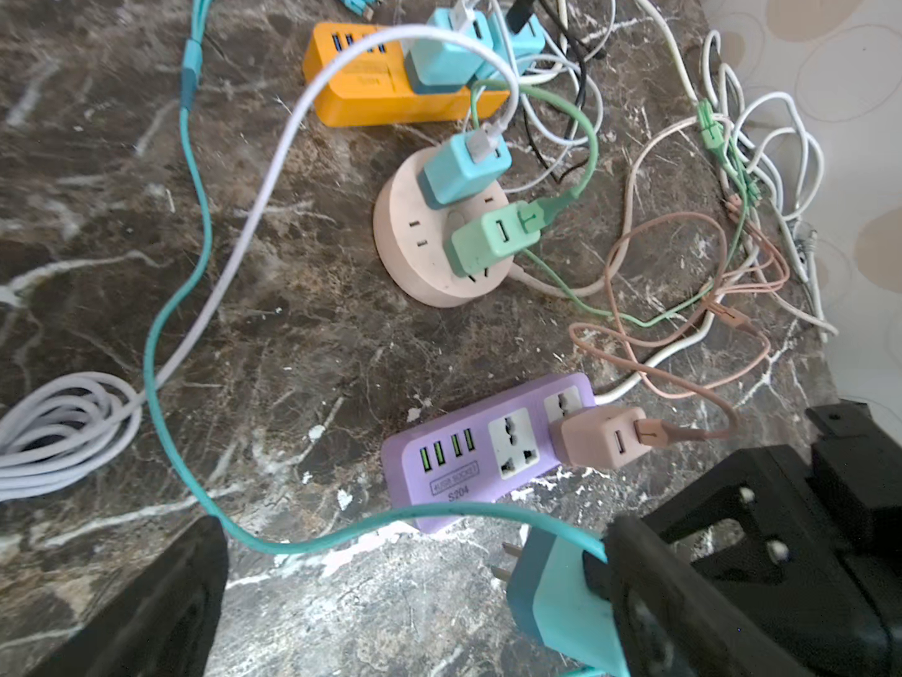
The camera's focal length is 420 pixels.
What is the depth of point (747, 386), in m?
0.454
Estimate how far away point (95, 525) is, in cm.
18.9
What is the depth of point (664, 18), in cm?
53.3
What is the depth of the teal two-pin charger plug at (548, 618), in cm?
16.7
